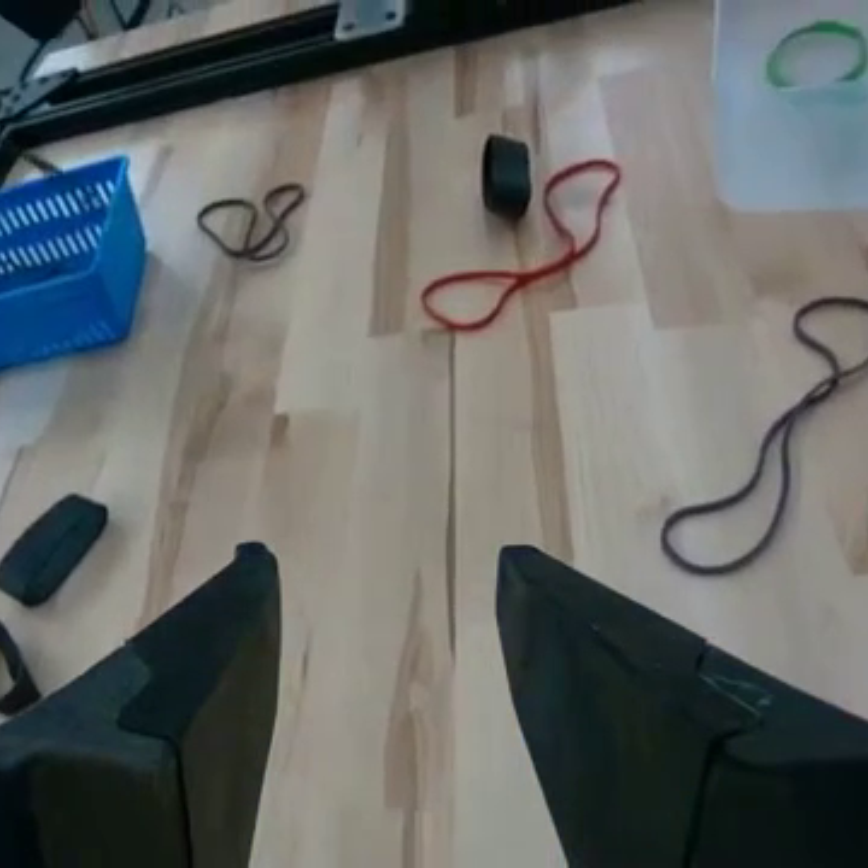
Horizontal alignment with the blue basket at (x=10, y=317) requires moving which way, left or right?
left
